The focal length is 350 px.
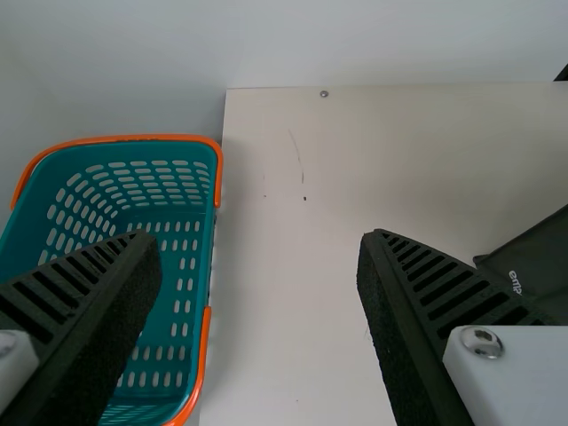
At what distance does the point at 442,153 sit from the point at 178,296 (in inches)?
19.06

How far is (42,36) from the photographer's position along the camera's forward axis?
1.681 ft

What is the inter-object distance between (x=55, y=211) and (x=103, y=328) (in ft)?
1.68

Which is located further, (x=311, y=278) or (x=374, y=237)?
(x=311, y=278)

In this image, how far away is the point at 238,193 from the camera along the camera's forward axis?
1.675 feet

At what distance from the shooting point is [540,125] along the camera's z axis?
1.815ft

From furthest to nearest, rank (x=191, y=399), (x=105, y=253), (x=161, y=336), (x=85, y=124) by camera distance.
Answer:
(x=85, y=124) → (x=161, y=336) → (x=191, y=399) → (x=105, y=253)

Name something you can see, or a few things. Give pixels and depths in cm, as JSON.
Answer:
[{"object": "teal basket", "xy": [62, 186], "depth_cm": 51.0}]

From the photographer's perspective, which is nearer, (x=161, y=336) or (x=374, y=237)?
(x=374, y=237)

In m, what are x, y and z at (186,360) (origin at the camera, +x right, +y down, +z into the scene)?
(-0.149, 0.234, 0.527)

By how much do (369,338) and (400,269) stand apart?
13.78 inches

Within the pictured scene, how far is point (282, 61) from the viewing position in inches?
22.14

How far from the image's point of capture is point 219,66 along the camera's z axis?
1.864 ft

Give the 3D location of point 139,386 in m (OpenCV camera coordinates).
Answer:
(-0.213, 0.265, 0.507)

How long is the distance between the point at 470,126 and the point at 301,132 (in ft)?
0.90

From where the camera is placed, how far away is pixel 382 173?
519mm

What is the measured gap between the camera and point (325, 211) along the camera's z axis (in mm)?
492

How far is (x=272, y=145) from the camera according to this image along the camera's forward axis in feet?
1.80
